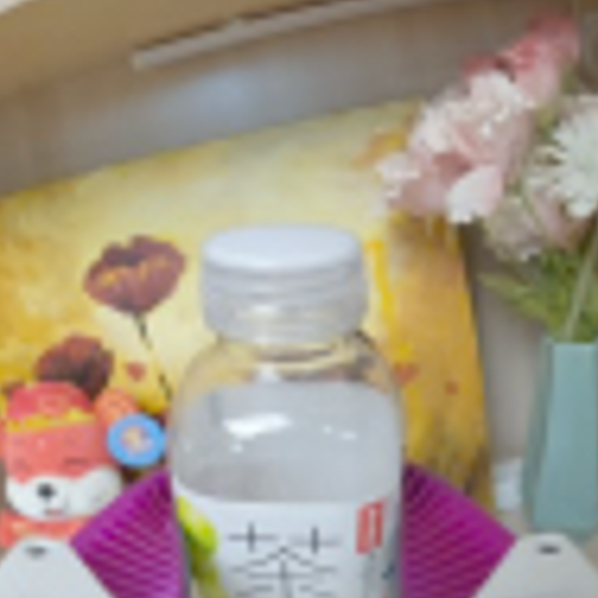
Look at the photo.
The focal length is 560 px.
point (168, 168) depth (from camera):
0.578 metres
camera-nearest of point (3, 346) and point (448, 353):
Point (448, 353)
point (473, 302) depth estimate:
0.599 metres
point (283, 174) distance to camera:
0.556 metres
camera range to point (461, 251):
0.580 metres
